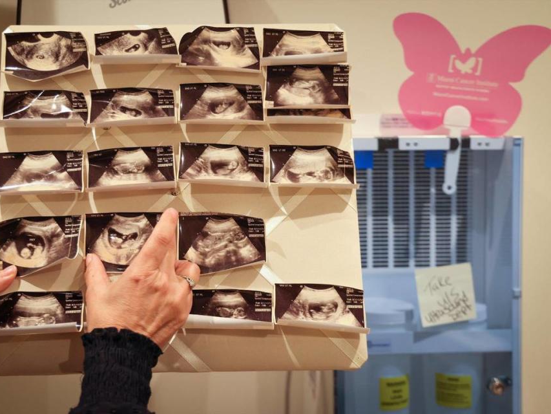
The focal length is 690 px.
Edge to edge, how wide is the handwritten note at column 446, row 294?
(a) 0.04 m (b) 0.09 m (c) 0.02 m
b
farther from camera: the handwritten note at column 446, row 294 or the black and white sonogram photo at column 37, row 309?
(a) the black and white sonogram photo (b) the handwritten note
b
